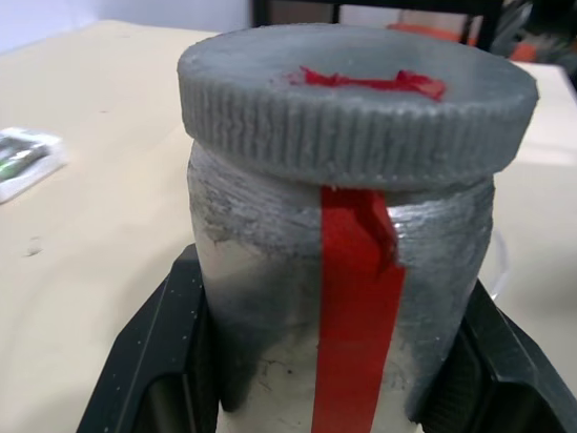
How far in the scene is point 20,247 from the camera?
244 millimetres

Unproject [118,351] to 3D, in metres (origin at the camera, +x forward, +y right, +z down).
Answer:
(0.060, -0.025, 0.020)

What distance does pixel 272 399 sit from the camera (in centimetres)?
6.4

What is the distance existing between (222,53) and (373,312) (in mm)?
44

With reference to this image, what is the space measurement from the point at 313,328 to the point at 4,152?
331 mm

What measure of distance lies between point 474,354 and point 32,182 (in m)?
0.32

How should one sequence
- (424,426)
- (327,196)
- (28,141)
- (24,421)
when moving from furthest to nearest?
(28,141) > (24,421) > (424,426) > (327,196)

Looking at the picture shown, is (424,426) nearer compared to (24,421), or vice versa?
(424,426)

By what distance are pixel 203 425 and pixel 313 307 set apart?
2.8 centimetres

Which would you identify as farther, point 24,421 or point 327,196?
point 24,421

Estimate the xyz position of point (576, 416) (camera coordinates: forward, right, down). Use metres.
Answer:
(0.056, 0.039, 0.027)

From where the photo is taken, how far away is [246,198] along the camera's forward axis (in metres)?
0.06

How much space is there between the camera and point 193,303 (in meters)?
0.07

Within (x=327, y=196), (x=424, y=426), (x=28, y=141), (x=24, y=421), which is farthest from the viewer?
(x=28, y=141)

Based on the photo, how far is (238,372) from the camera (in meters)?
0.07

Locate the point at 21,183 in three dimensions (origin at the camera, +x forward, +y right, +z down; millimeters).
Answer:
(285, -187, -23)

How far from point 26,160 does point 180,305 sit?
0.969 ft

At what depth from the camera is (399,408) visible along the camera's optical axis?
0.07 m

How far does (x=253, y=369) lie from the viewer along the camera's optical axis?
0.06 meters

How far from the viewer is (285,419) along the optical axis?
0.07 meters

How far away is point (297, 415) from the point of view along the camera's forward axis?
0.212ft

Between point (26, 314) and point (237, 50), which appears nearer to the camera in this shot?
point (237, 50)
